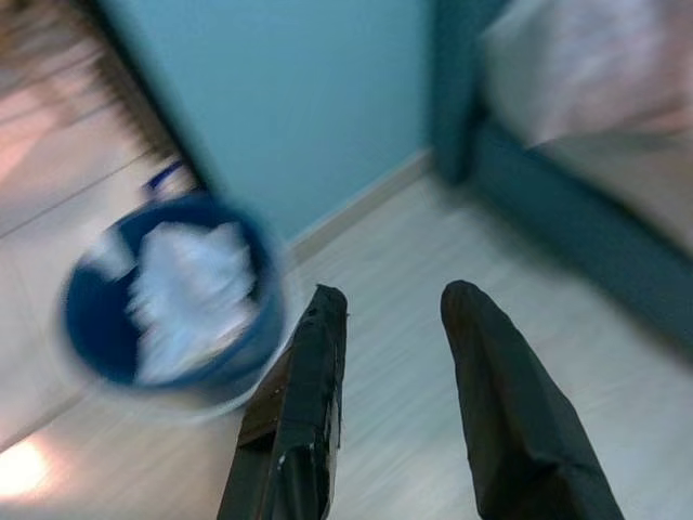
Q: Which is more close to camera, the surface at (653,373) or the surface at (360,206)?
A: surface at (653,373)
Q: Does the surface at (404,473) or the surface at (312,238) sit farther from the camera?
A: surface at (312,238)
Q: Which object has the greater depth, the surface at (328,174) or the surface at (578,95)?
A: surface at (328,174)
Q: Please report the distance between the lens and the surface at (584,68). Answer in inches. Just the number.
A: 18.8
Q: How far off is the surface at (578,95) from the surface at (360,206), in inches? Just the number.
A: 21.3
